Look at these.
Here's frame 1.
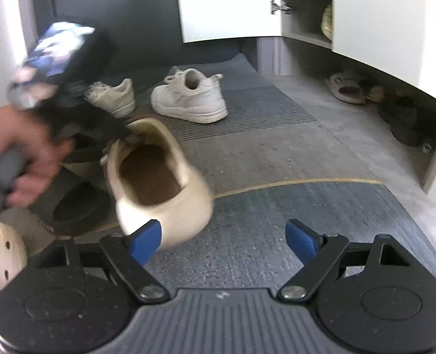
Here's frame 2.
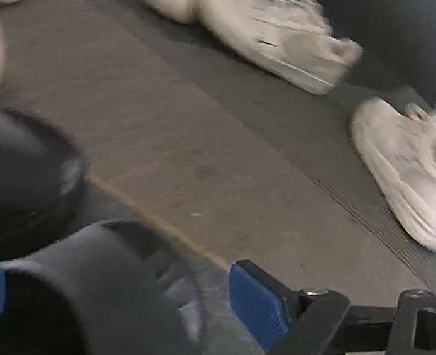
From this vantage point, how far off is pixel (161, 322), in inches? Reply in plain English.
Pixel (161, 322) is at a depth of 9.8 inches.

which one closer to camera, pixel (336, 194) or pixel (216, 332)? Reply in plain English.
When pixel (336, 194) and pixel (216, 332) are compared by distance to the camera, the closer is pixel (216, 332).

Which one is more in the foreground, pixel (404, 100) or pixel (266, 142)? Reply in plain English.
Between pixel (404, 100) and pixel (266, 142), the lens is nearest to pixel (266, 142).

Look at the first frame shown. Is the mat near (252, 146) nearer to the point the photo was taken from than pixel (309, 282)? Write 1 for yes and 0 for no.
0

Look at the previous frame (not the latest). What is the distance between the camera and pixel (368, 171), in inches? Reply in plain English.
The estimated depth of pixel (368, 171) from the camera is 16.0 inches.

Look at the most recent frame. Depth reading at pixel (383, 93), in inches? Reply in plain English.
The distance between the lens and pixel (383, 93) is 40.5 inches.

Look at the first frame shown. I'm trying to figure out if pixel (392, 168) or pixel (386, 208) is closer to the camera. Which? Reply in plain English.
Comparing pixel (392, 168) with pixel (386, 208), the nearer to the camera is pixel (386, 208).

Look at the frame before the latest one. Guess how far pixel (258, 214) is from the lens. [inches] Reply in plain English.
The distance from the camera to pixel (258, 214) comes out to 14.2 inches.

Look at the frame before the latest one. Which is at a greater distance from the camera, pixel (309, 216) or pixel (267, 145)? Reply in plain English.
Between pixel (309, 216) and pixel (267, 145), the one lying at greater depth is pixel (267, 145).

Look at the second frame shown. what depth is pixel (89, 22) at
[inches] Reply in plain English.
The distance between the lens and pixel (89, 22) is 22.1 inches.

